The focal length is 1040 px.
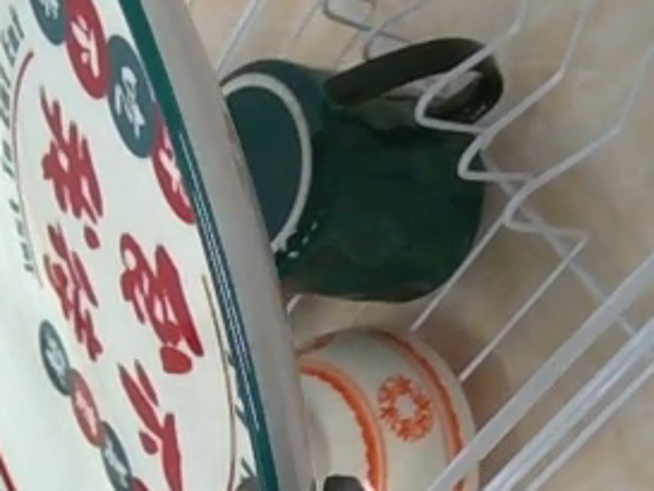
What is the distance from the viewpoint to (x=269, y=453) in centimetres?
11.4

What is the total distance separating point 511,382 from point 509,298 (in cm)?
3.5

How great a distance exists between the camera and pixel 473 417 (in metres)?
0.405

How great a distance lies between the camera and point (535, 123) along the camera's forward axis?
428mm

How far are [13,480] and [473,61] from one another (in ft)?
0.670

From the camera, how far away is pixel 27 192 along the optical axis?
215mm

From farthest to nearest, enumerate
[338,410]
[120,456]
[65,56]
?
[338,410] > [120,456] > [65,56]

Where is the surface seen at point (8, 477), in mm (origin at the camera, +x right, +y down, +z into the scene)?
(-80, 59, 257)

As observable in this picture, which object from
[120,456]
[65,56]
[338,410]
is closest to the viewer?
[65,56]

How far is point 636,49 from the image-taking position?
40.0cm

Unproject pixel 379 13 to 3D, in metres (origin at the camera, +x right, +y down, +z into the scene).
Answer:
(0.025, -0.107, 0.495)

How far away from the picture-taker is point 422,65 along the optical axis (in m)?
0.363

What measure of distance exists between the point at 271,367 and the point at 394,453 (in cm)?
27.7

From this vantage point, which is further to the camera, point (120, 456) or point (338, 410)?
point (338, 410)

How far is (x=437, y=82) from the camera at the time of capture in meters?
0.359

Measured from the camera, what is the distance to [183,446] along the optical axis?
0.604 ft

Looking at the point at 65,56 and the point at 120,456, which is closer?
the point at 65,56

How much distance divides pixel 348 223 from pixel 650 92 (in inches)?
4.99

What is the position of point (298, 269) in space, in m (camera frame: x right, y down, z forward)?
(-0.010, 0.009, 0.369)

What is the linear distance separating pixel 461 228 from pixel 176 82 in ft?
0.999

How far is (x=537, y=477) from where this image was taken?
408 mm

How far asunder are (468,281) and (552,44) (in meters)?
0.102
